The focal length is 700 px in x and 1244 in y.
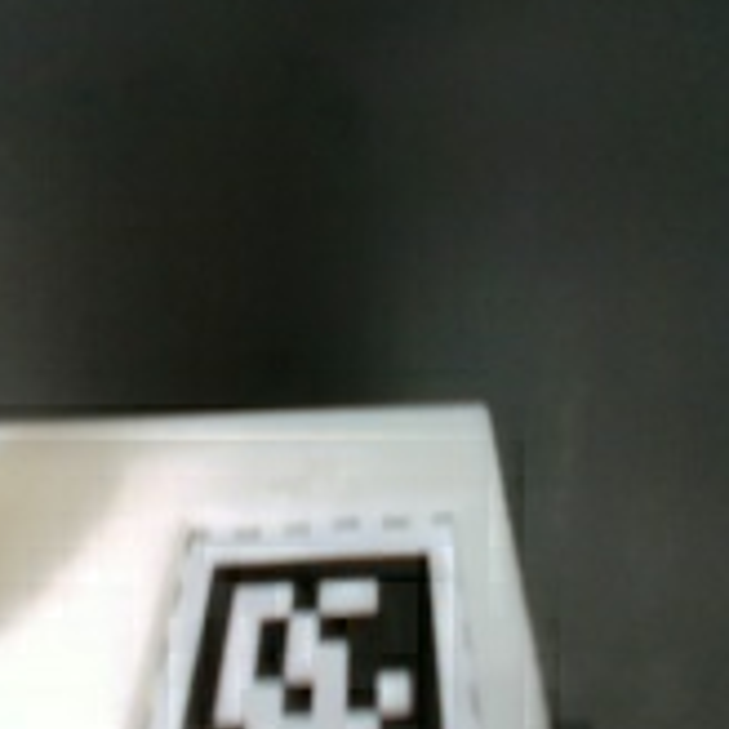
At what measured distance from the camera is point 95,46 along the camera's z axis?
12.2cm

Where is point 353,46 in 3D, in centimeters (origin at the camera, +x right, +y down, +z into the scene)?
(-0.2, -3.1, 12.2)

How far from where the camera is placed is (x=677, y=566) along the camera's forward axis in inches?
5.87

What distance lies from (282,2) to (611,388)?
76 millimetres

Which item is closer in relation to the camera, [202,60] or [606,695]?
[202,60]

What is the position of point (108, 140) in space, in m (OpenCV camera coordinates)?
(-0.045, -0.022, 0.126)

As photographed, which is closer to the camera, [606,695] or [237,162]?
[237,162]

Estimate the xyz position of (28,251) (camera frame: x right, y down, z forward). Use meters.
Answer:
(-0.061, -0.012, 0.131)

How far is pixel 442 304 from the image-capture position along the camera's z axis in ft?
0.439

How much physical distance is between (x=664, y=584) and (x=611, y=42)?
0.068 meters

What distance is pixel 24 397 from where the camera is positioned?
0.453 ft

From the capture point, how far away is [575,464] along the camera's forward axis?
5.62 inches

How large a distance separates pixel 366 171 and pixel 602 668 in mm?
84

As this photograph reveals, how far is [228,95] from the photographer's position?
0.124m

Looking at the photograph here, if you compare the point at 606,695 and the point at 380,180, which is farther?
the point at 606,695

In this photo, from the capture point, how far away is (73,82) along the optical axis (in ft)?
0.406

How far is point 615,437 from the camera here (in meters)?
0.141

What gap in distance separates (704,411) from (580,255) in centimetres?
3.4

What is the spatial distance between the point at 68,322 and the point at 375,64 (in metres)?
0.063

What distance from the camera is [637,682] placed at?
0.156 meters
